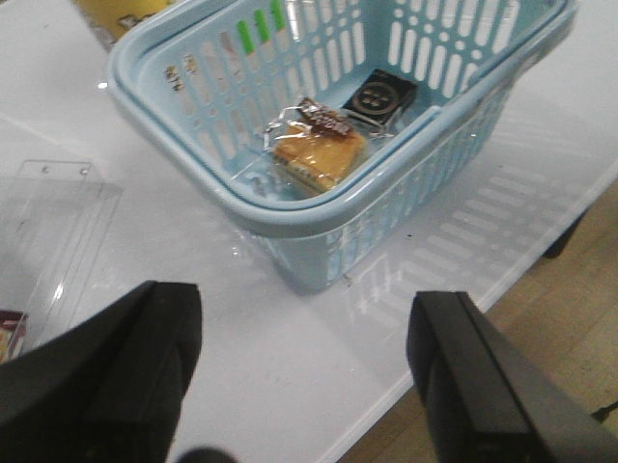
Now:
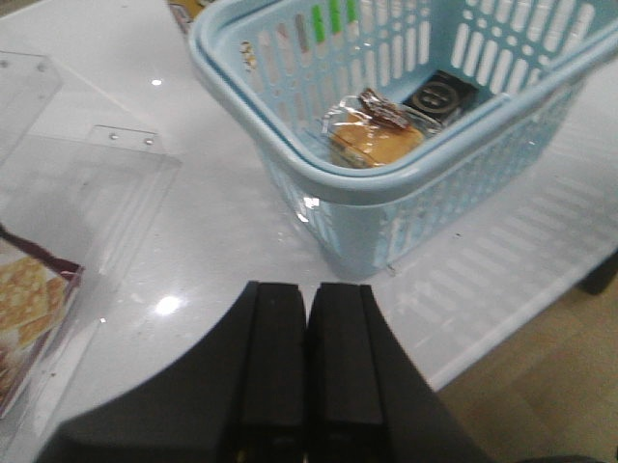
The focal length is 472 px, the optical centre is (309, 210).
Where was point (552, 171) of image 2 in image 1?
[495, 160]
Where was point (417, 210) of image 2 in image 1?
[366, 222]
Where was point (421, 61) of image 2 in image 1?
[358, 61]
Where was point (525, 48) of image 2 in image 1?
[458, 44]
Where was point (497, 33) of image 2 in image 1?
[429, 30]
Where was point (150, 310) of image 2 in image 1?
hidden
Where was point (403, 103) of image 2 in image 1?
[344, 107]
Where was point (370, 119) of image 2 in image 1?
[311, 128]
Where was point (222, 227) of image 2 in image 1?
[172, 254]
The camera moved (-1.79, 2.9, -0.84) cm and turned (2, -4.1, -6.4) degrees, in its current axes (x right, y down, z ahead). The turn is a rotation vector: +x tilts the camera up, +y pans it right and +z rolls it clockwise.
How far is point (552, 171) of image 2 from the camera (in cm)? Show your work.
In image 1: (495, 160)
Lens distortion: small
Without the rotation = (495, 160) rotated by (-2, 4.1, 6.4) degrees = (538, 199)
Shift in y = 199 - 171 = 28 px
Pixels from centre = 199 - 210 = -11 px
Depth = (focal length * move down - pixels from centre * move ahead) / shift = (472 * 2.9 - (-11) * (-0.84)) / 28 = (1368.8 - 9.24) / 28 = 1359.56 / 28 = 48.6 cm
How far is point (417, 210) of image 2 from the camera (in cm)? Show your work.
In image 1: (366, 222)
Lens distortion: small
Without the rotation = (366, 222) rotated by (-2, 4.1, 6.4) degrees = (398, 247)
Shift in y = 247 - 210 = 37 px
Pixels from centre = 247 - 210 = 37 px
Depth = (focal length * move down - pixels from centre * move ahead) / shift = (472 * 2.9 - 37 * (-0.84)) / 37 = (1368.8 - (-31.08)) / 37 = 1399.88 / 37 = 37.8 cm
